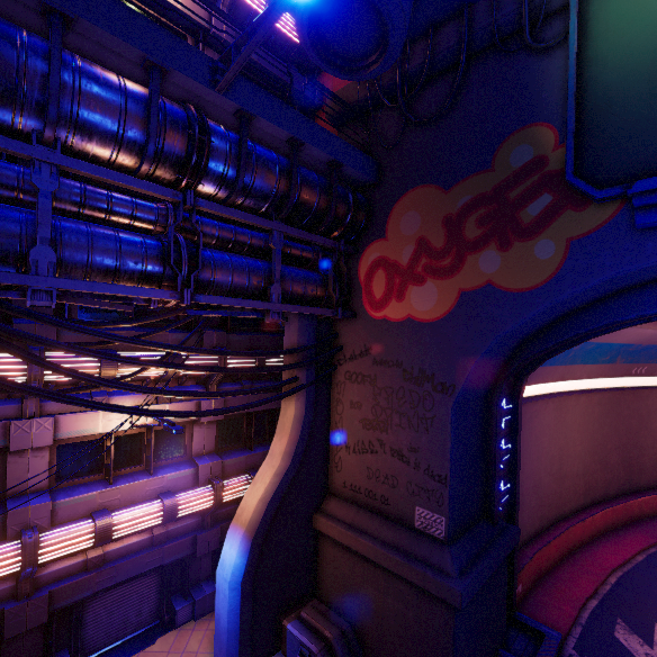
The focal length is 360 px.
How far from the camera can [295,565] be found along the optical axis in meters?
11.7

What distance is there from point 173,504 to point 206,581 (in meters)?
4.20

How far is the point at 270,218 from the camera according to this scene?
387 inches

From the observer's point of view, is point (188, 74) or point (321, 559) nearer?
point (188, 74)

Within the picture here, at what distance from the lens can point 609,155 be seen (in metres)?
7.08

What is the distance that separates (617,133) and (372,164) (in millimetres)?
6332

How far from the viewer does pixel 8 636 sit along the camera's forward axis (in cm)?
886

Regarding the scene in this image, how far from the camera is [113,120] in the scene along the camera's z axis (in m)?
6.71

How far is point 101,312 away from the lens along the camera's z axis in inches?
439

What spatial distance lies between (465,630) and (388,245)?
36.1 feet

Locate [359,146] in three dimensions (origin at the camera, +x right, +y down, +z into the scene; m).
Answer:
(1.06, -6.18, 12.46)

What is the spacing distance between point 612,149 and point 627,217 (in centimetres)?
138

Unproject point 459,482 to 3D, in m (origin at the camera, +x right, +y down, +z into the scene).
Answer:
(3.70, 4.35, 10.02)

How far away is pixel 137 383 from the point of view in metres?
11.6

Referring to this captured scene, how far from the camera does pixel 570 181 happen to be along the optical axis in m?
7.38

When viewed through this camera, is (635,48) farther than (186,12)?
No

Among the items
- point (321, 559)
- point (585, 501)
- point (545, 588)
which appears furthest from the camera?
point (585, 501)

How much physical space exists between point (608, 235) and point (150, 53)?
9.66 metres

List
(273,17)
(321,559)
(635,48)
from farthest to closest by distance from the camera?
(321,559)
(635,48)
(273,17)

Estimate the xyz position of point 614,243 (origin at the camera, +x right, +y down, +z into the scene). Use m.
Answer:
(5.91, -1.74, 7.44)

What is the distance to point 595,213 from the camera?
7.70m

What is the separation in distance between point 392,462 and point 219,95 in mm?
10529
